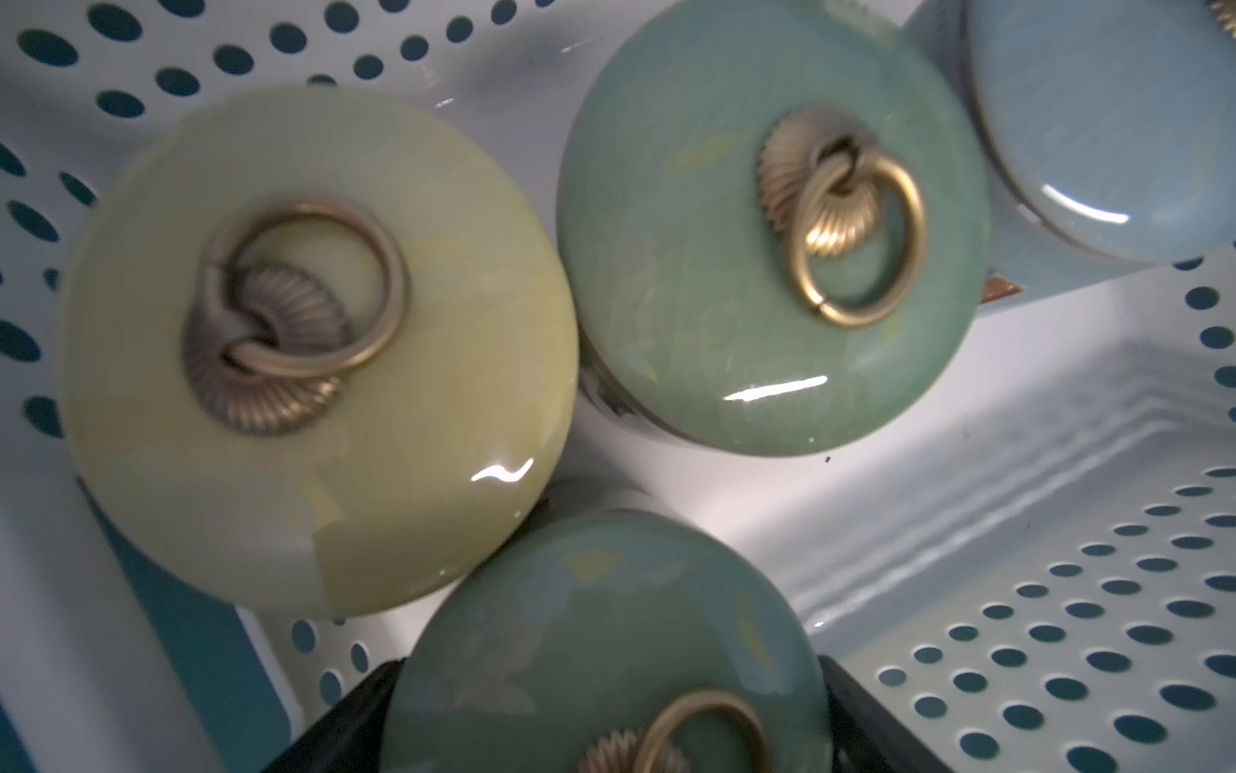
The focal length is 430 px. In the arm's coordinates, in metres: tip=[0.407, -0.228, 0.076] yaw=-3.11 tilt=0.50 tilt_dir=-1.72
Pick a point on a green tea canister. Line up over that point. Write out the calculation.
Green tea canister: pixel (603, 643)
Where the gripper would land: (610, 662)
Error right in the picture: about -0.004 m
Error up in the picture: about 0.017 m
Picture right, in the arm's axes = (cos(yaw), sin(yaw)) = (cos(-3.11), sin(-3.11)) = (-1.000, -0.032)
Picture up, in the arm's axes = (-sin(yaw), cos(yaw)) = (0.032, -1.000)
Move = error right * picture right + error up * picture up = -0.004 * (-1.000, -0.032) + 0.017 * (0.032, -1.000) = (0.005, -0.017) m
New position = tip + move = (0.407, -0.228) + (0.005, -0.017) = (0.412, -0.245) m
Length of the move = sqrt(0.005^2 + (-0.017)^2) = 0.018 m
Lined up before the move (within 0.02 m)? 0.018 < 0.02, so yes
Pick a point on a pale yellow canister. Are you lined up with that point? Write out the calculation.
Pale yellow canister: pixel (315, 347)
Where the gripper would land: (610, 662)
Error right in the picture: about -0.043 m
Error up in the picture: about 0.058 m
Picture right, in the arm's axes = (cos(yaw), sin(yaw)) = (cos(-3.11), sin(-3.11)) = (-1.000, -0.032)
Picture up, in the arm's axes = (-sin(yaw), cos(yaw)) = (0.032, -1.000)
Move = error right * picture right + error up * picture up = -0.043 * (-1.000, -0.032) + 0.058 * (0.032, -1.000) = (0.045, -0.057) m
New position = tip + move = (0.407, -0.228) + (0.045, -0.057) = (0.452, -0.285) m
Length of the move = sqrt(0.045^2 + (-0.057)^2) = 0.073 m
Lined up (within 0.02 m)? 0.073 >= 0.02, so no
